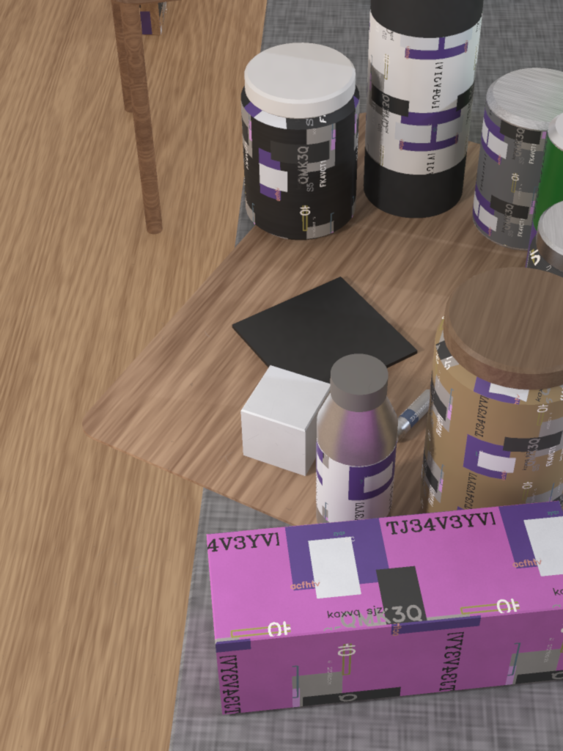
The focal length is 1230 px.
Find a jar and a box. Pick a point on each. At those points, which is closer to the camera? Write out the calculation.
Jar: pixel (300, 140), depth: about 83.5 cm
Box: pixel (388, 606), depth: about 60.1 cm
Comparison: 60.1 < 83.5
Answer: box
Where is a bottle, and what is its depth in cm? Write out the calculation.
Location: (355, 443)
Opposite edges: (316, 438), (396, 439)
Size in the image = sqrt((396 - 316)^2 + (439 - 438)^2) = 80 px
True size: about 4.3 cm
Depth = focal length * true size / size in the image = 1230 * 4.3 / 80 = 66.1 cm
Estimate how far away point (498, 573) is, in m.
0.613
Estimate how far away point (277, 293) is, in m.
0.864
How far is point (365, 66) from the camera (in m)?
1.073
